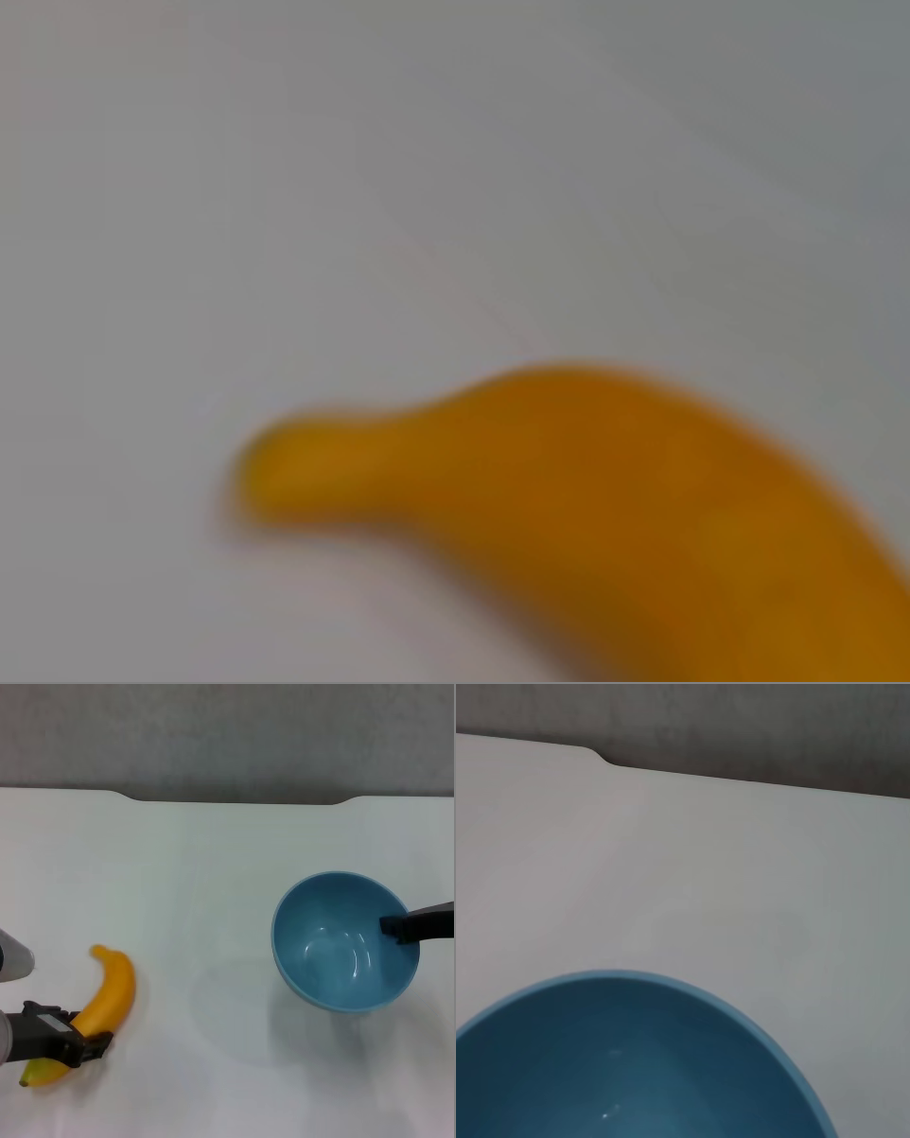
Query: Check if the spot at pixel x=152, y=359 is closer to camera than the spot at pixel x=323, y=22. (yes/no)
Result: yes
Query: distance from the spot at pixel x=48, y=131 to the spot at pixel x=323, y=22?
Result: A string stretched from the spot at pixel x=48, y=131 to the spot at pixel x=323, y=22 would measure 5.7 cm.
Query: How far are the spot at pixel x=152, y=359 and the spot at pixel x=656, y=85 from each other?
Result: The distance from the spot at pixel x=152, y=359 to the spot at pixel x=656, y=85 is 10.9 cm.
Query: How far off is the spot at pixel x=656, y=85 from whoever took this picture?
Result: The distance between the lens and the spot at pixel x=656, y=85 is 30.2 cm.
Query: How far is the spot at pixel x=6, y=247 from me, looking through this camera?
Result: The picture puts the spot at pixel x=6, y=247 at a depth of 27.9 cm.
